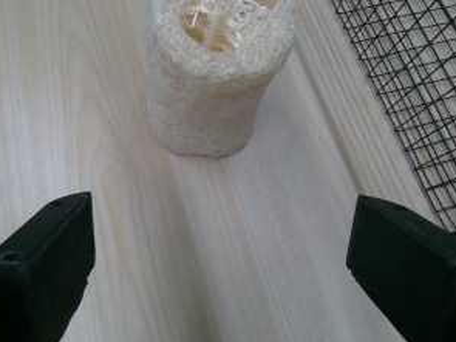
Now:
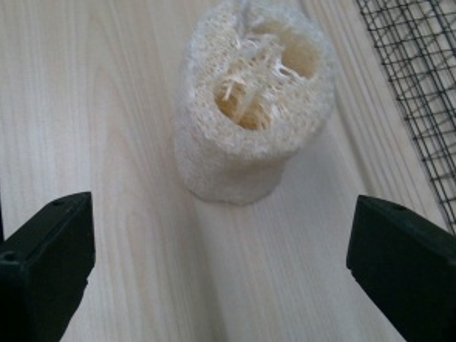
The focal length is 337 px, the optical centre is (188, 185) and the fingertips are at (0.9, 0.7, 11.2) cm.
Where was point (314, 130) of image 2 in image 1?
[277, 55]
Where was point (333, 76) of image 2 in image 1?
[293, 9]
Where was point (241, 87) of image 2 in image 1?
[206, 15]
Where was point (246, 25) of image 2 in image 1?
out of view
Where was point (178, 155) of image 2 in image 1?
[151, 107]
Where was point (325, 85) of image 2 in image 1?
[286, 15]
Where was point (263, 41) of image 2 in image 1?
out of view
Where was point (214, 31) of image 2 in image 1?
out of view
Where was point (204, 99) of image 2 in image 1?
[171, 24]
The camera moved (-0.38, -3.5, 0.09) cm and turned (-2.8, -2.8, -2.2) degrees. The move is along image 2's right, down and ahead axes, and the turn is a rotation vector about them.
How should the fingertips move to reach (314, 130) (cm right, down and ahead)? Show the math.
In image 1: (277, 55)
Lens distortion: small
Without the rotation = (277, 55) rotated by (2.8, 2.8, 2.2) degrees = (302, 38)
Parallax in y = 38 - 130 = -92 px
Pixels from centre = 38 - 185 = -147 px
Depth = (focal length * move down - pixels from centre * move ahead) / parallax = (337 * (-3.5) - (-147) * 0.09) / (-92) = (-1179.5 - (-13.23)) / (-92) = -1166.27 / (-92) = 12.7 cm
Right of the camera = (x - centre x) * depth / focal length = (314 - 188) * 12.7 / 337 = 4.7 cm
Down from the camera = (y - centre y) * depth / focal length = (130 - 185) * 12.7 / 337 = -2.1 cm
Offset = (right, down, depth) - fingertips = (4.7, -2.1, 12.7) - (0.9, 0.7, 11.2) = (3.8, -2.8, 1.5) cm
Between the fingers? no
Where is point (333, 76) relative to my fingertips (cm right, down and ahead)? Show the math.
In image 1: (293, 9)
Lens distortion: small
Without the rotation = (293, 9) rotated by (2.8, 2.8, 2.2) degrees = (322, -11)
Parallax in y = -11 - 76 = -87 px
Pixels from centre = -11 - 185 = -196 px
Depth = (focal length * move down - pixels from centre * move ahead) / parallax = (337 * (-3.5) - (-196) * 0.09) / (-87) = (-1179.5 - (-17.64)) / (-87) = -1161.86 / (-87) = 13.4 cm
Right of the camera = (x - centre x) * depth / focal length = (333 - 188) * 13.4 / 337 = 5.8 cm
Down from the camera = (y - centre y) * depth / focal length = (76 - 185) * 13.4 / 337 = -4.3 cm
Offset = (right, down, depth) - fingertips = (5.8, -4.3, 13.4) - (0.9, 0.7, 11.2) = (4.9, -5.0, 2.2) cm
Between the fingers? no
